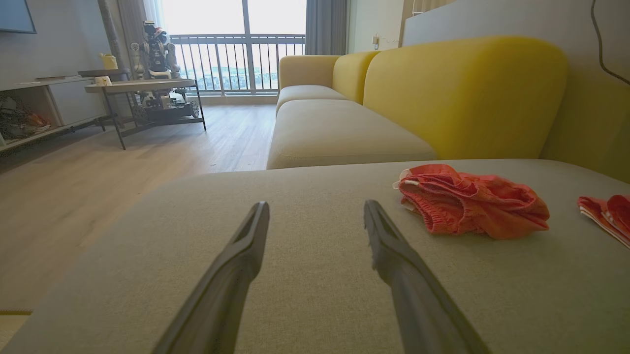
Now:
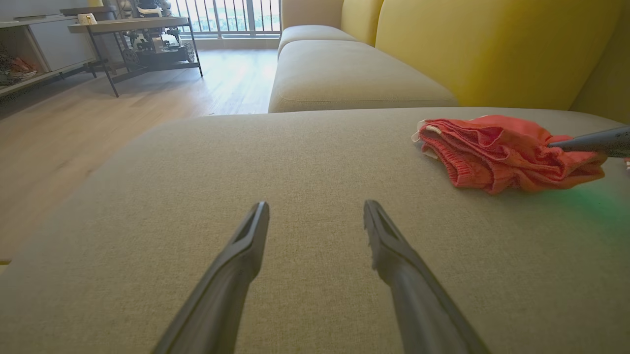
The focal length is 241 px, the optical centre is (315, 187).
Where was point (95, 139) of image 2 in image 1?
[100, 190]
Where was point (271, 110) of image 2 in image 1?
[270, 165]
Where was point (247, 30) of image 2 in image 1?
[248, 88]
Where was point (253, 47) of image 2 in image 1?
[253, 103]
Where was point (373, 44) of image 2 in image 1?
[361, 102]
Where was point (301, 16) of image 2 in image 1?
[297, 77]
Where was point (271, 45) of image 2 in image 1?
[270, 101]
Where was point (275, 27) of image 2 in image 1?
[274, 85]
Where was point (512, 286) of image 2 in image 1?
[475, 323]
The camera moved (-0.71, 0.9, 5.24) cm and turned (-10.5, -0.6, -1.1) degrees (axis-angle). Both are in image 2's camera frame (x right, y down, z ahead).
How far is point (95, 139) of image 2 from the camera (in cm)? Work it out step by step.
In image 1: (100, 190)
Lens distortion: too large to triangulate
Estimated depth ~ 122.6 cm
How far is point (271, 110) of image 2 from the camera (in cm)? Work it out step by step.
In image 1: (270, 165)
Lens distortion: small
Without the rotation = (270, 165) rotated by (10.5, 0.6, 1.1) degrees = (272, 118)
Shift in y = 118 - 110 = 8 px, too small to triangulate
Estimated depth ~ 71.4 cm
